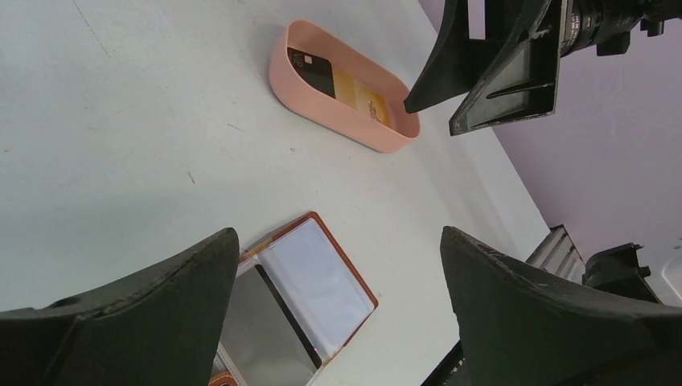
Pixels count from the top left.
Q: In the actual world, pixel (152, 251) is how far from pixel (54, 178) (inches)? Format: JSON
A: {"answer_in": 2.8}
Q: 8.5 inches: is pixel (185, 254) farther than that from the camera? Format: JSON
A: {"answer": false}
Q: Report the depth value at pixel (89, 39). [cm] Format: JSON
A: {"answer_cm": 25.3}
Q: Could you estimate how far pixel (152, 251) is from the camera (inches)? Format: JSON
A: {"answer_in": 8.7}
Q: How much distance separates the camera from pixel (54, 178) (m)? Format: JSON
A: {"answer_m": 0.204}
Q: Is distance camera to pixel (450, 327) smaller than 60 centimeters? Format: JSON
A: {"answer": true}
